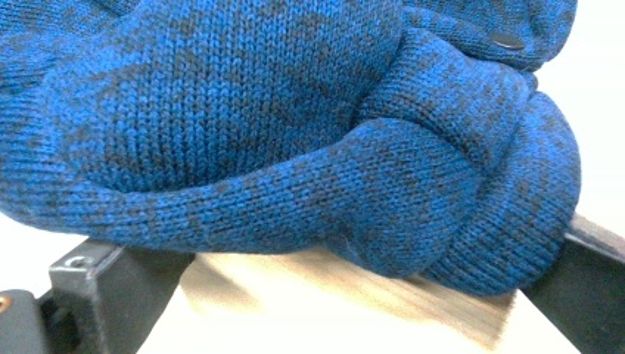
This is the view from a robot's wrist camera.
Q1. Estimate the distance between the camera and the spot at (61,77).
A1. The spot at (61,77) sits about 2.5 in away.

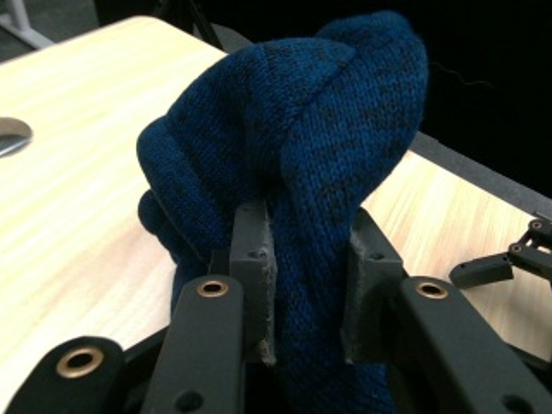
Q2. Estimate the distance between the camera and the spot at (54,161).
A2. The spot at (54,161) sits about 11.1 in away.

